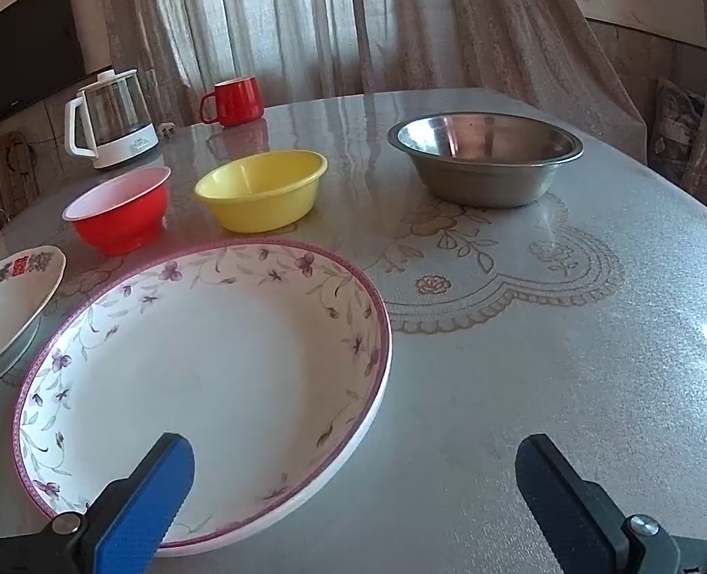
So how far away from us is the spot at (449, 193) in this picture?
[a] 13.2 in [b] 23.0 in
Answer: [a] 13.2 in
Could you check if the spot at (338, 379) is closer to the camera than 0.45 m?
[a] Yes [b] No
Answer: [a] Yes
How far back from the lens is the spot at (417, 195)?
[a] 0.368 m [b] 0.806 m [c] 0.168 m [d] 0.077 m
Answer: [a] 0.368 m
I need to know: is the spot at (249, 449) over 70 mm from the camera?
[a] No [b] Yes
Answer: [b] Yes
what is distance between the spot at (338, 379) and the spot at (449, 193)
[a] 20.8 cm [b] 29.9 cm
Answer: [a] 20.8 cm
